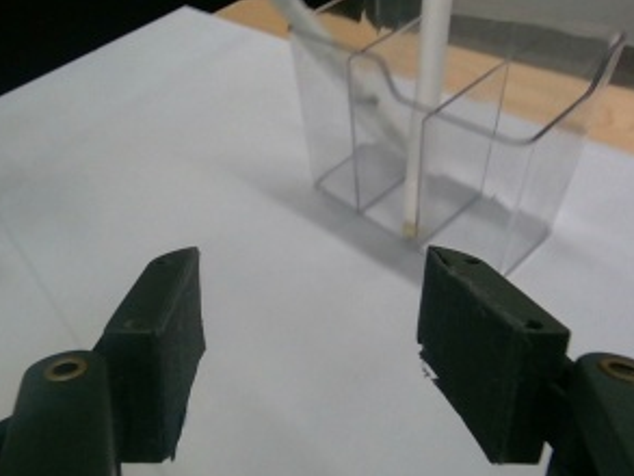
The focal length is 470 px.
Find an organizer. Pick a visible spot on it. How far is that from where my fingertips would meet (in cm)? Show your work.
Where the fingertips would meet: pixel (306, 284), depth: about 11.2 cm
Organizer: pixel (500, 139), depth: about 16.7 cm
Forward = object depth - fingertip depth = 16.7 - 11.2 = 5.5 cm
Right of the fingertips: about 7.4 cm
Down from the fingertips: about -4.8 cm
Total distance = sqrt(forward^2 + right^2 + down^2) = sqrt(5.5^2 + 7.4^2 + (-4.8)^2) = 10.4 cm
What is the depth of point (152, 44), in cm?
49.6
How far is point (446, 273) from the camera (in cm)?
9.1
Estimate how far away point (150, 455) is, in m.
0.076
